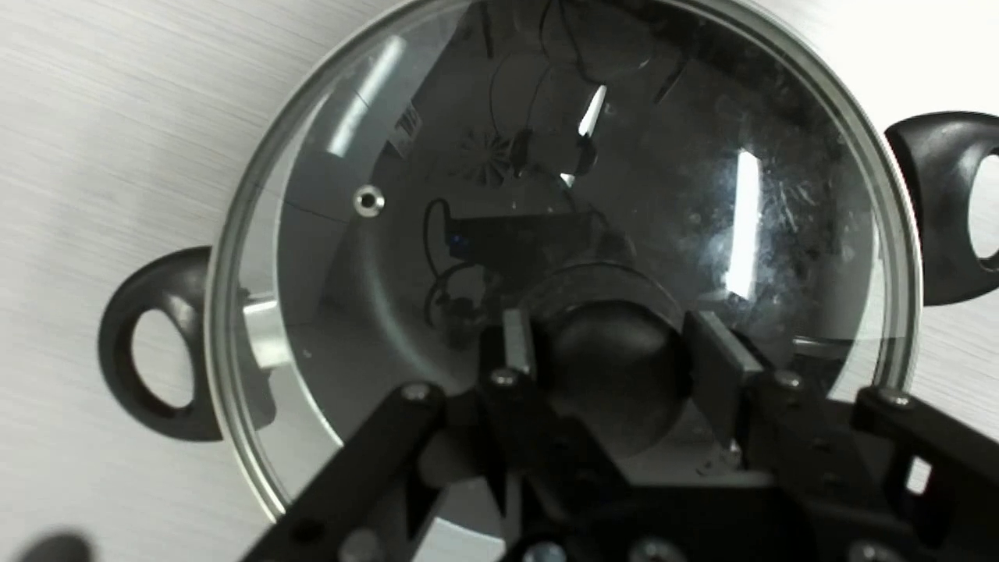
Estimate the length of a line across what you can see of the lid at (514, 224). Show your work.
Real span ≈ 24.6 cm
Opposite edges: (212, 286), (883, 149)
Apparent span = √((883 - 212)² + (286 - 149)²) = 685 px
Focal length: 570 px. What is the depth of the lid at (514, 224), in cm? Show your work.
Depth = focal length · real span / apparent span = 570 · 24.6 / 685 = 20.5 cm
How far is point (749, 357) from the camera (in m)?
0.139
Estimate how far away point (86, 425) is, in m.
0.358
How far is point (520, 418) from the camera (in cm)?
10.9
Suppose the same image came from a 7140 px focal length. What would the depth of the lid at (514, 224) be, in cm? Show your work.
Depth = focal length · real span / apparent span = 7140 · 24.6 / 685 = 256.4 cm
